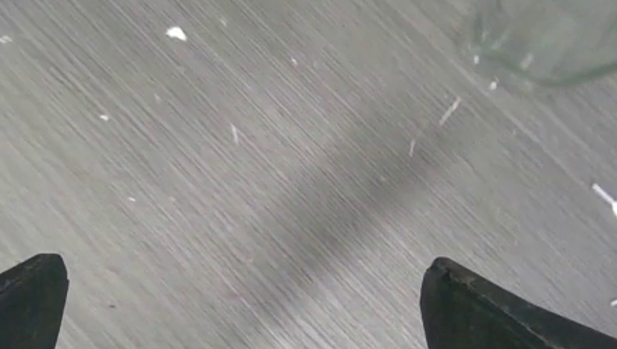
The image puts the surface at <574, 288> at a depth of 32.6 centimeters.
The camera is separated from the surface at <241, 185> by 34.0 centimeters.
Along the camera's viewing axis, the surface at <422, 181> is 33.1 centimeters out.
